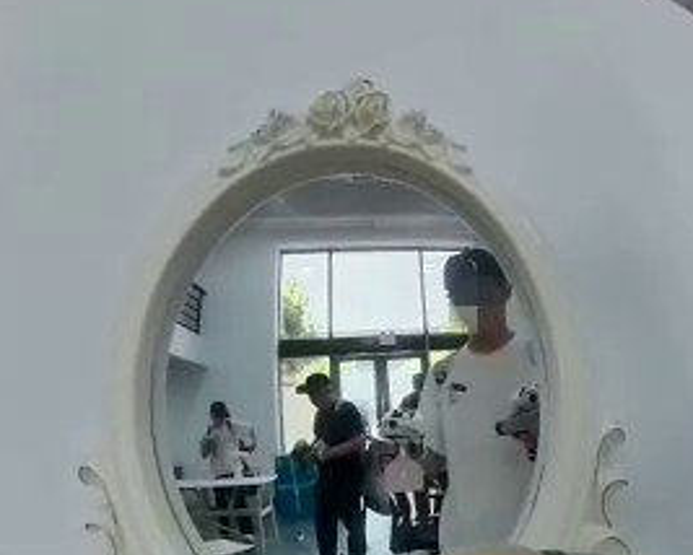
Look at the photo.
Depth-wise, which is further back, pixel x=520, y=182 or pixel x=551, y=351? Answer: pixel x=520, y=182
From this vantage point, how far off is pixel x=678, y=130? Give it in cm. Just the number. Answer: 52.1
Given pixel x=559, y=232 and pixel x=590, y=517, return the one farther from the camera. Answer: pixel x=559, y=232
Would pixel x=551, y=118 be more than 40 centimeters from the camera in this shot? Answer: yes
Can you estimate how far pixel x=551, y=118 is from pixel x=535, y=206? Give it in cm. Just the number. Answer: 16.3
